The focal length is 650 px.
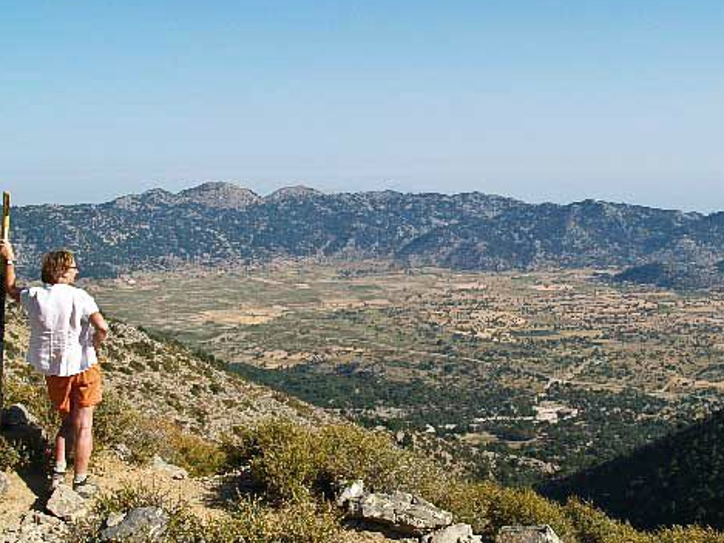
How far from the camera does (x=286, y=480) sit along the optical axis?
9945 mm

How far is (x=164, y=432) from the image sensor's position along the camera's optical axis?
12047mm

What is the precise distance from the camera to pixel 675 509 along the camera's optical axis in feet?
127

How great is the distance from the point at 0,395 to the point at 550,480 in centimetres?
5687

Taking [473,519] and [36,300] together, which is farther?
[473,519]

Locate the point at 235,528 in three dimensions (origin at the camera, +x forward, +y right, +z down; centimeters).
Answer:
(719, -131, 272)

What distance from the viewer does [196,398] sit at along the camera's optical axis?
38.6 m

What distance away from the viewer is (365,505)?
968cm

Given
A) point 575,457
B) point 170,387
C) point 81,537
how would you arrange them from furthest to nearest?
1. point 575,457
2. point 170,387
3. point 81,537

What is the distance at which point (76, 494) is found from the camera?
8.84 meters

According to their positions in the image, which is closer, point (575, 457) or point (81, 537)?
point (81, 537)

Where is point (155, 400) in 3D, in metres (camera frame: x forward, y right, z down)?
(34.55, -10.38, 6.53)

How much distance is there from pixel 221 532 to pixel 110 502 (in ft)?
5.47

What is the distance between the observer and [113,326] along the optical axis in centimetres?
4906

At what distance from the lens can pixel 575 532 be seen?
39.9 ft

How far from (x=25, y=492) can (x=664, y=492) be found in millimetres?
42318

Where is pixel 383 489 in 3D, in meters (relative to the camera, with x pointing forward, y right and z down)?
(10.64, 0.38, 3.50)

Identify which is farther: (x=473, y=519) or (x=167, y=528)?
(x=473, y=519)

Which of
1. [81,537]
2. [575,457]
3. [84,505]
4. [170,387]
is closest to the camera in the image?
[81,537]

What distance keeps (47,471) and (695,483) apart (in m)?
42.0

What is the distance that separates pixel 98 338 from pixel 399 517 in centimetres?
480

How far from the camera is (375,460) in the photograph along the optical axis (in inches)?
429

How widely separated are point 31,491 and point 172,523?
2.84 m
